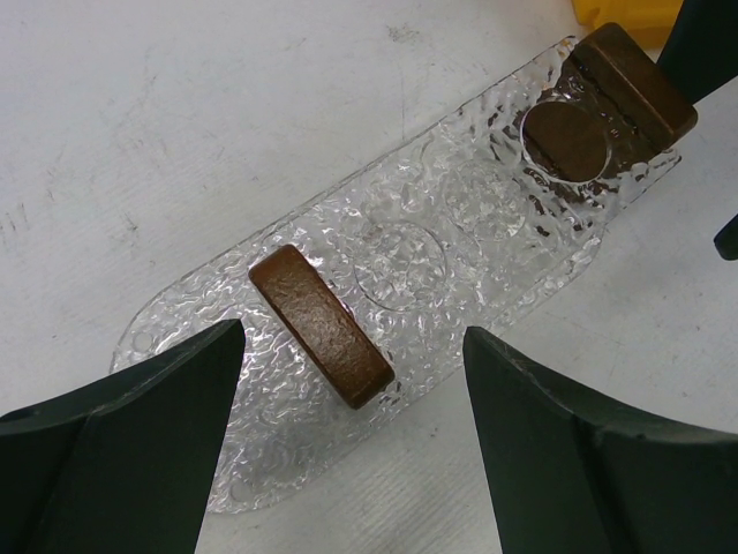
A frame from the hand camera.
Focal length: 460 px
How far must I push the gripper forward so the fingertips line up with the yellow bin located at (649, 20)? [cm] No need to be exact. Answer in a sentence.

Moving straight along its axis, the tool tip reaches the level of the yellow bin located at (649, 20) after 21 cm.

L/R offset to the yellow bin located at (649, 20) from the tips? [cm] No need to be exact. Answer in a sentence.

With respect to the gripper tips, the lateral displacement of the yellow bin located at (649, 20) is 17 cm to the right.

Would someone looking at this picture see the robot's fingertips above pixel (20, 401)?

Yes.

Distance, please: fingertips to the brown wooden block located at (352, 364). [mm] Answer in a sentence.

The distance from the fingertips to the brown wooden block located at (352, 364) is 10 mm.

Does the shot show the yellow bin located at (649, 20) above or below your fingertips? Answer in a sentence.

In the shot, the yellow bin located at (649, 20) is above the fingertips.

